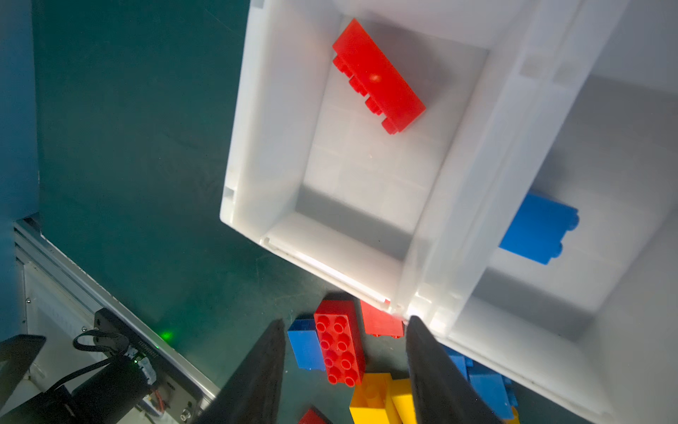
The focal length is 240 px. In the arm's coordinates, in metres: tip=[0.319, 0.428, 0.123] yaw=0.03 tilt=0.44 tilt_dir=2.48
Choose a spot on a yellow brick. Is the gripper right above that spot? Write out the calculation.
Yellow brick: at (373, 408)
Going straight down, the gripper lands at: (380, 242)
Offset right in the image ≈ 0.001 m
Offset up in the image ≈ -0.128 m
Image right, in the arm's axes = (cos(yaw), sin(yaw)) = (cos(0.03), sin(0.03)) = (1.000, 0.030)
Image up, in the arm's axes = (-sin(yaw), cos(yaw)) = (-0.030, 1.000)
Move = offset right × image right + offset up × image up = 0.001 × (1.000, 0.030) + (-0.128) × (-0.030, 1.000) = (0.005, -0.128) m
New position = tip + move = (0.319, 0.428) + (0.005, -0.128) = (0.324, 0.300) m
Length of the move = √(0.005² + (-0.128)²) = 0.128 m
Lined up (within 0.02 m)? 0.128 ≥ 0.02, so no
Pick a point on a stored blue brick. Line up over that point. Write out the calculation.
Stored blue brick: at (545, 218)
Going straight down, the gripper lands at: (380, 242)
Offset right in the image ≈ 0.090 m
Offset up in the image ≈ 0.034 m
Image right, in the arm's axes = (cos(yaw), sin(yaw)) = (cos(0.03), sin(0.03)) = (1.000, 0.030)
Image up, in the arm's axes = (-sin(yaw), cos(yaw)) = (-0.030, 1.000)
Move = offset right × image right + offset up × image up = 0.090 × (1.000, 0.030) + 0.034 × (-0.030, 1.000) = (0.089, 0.037) m
New position = tip + move = (0.319, 0.428) + (0.089, 0.037) = (0.408, 0.465) m
Length of the move = √(0.089² + 0.037²) = 0.096 m
Lined up before the move (within 0.02 m)? 0.096 ≥ 0.02, so no
